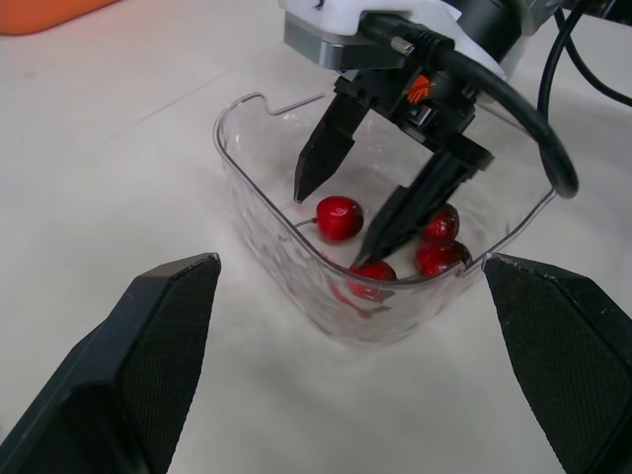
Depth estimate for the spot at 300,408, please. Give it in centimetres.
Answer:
The spot at 300,408 sits about 18.4 cm away.
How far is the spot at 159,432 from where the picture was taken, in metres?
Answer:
About 0.066 m.
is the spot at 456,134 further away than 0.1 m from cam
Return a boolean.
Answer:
true
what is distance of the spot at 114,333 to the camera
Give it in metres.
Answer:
0.061 m or so.
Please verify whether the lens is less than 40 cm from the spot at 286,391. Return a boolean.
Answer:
true
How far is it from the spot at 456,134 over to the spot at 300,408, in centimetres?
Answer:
The distance is about 14.3 cm.
